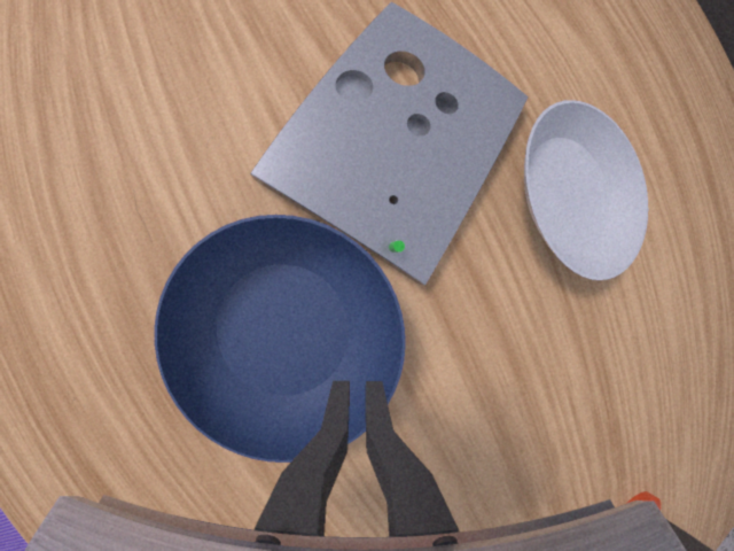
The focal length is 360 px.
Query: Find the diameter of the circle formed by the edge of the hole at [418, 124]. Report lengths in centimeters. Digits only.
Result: 1.5
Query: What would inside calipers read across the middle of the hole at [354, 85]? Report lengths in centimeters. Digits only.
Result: 2.2
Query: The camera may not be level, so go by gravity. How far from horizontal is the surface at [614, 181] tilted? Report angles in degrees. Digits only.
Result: 54
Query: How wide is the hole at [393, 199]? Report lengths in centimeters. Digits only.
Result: 0.5
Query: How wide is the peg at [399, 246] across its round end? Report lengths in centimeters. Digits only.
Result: 0.6
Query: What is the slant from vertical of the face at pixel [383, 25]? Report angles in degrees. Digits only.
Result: 90
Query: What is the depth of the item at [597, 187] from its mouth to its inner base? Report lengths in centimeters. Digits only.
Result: 2.7
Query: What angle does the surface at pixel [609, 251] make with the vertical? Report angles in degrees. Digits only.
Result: 35
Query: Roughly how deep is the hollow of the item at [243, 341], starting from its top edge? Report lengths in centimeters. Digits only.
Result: 3.9
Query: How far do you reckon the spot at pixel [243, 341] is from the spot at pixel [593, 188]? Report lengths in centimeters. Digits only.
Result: 26.7
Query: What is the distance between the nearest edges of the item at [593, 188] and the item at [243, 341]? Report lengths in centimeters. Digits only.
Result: 9.9
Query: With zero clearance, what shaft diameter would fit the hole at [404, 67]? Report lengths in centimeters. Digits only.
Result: 2.6
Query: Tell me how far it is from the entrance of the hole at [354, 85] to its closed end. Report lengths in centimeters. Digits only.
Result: 0.7
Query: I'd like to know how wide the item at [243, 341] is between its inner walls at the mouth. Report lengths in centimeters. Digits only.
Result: 11.7
